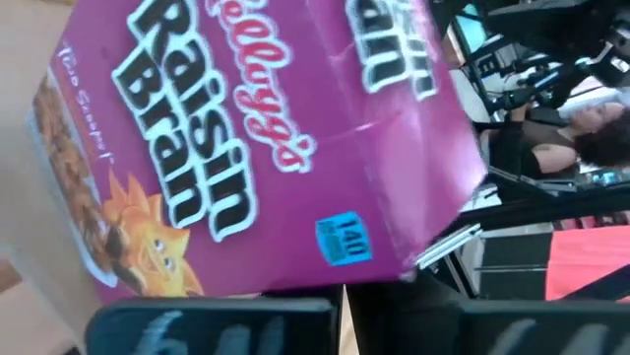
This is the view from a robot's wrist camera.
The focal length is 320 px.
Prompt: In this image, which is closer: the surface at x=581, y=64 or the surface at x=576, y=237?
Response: The surface at x=581, y=64.

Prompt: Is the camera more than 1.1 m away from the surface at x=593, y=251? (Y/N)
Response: Y

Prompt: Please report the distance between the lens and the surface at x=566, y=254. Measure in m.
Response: I'd estimate 2.683 m.

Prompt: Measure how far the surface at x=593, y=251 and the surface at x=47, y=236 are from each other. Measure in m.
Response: The distance is about 3.411 m.

